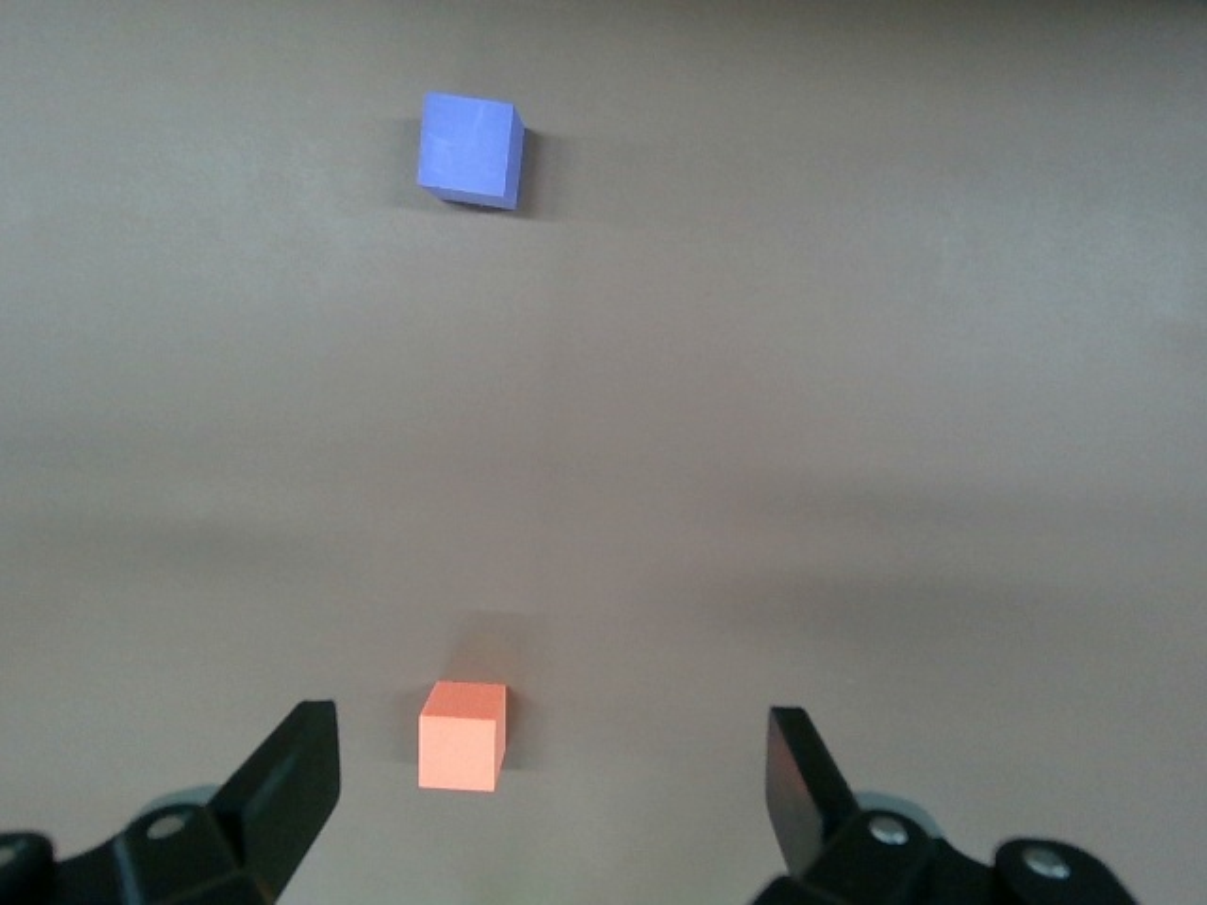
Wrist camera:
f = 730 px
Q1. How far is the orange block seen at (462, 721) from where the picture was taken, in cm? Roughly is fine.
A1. Looks like 57 centimetres.

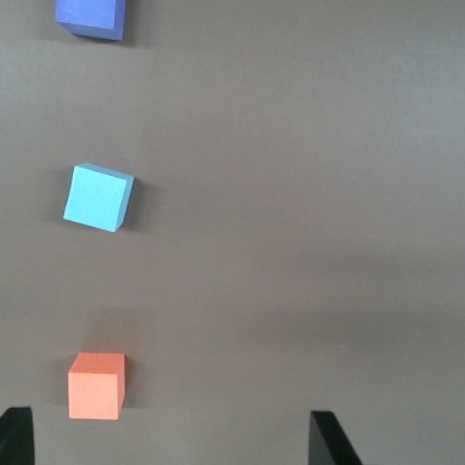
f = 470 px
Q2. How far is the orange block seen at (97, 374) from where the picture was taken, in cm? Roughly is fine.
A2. Looks like 58 centimetres.

